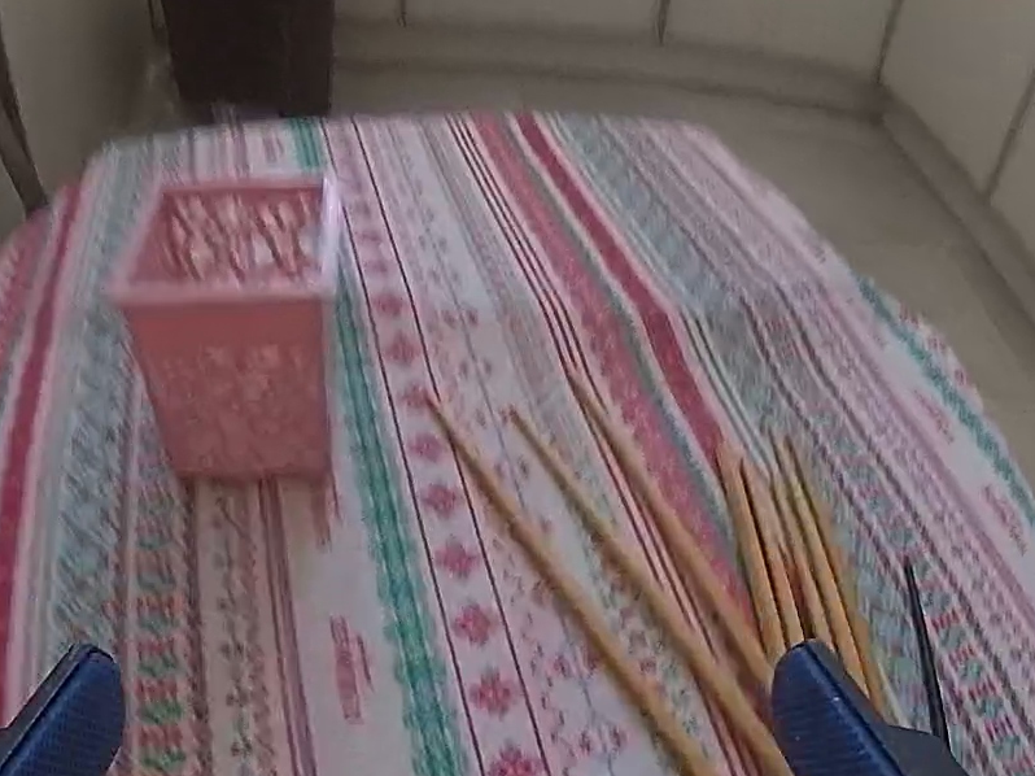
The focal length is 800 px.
The range from the camera to the pink perforated utensil holder is 27.0 cm.
The span of the pink perforated utensil holder along its longest direction is 11.8 cm.
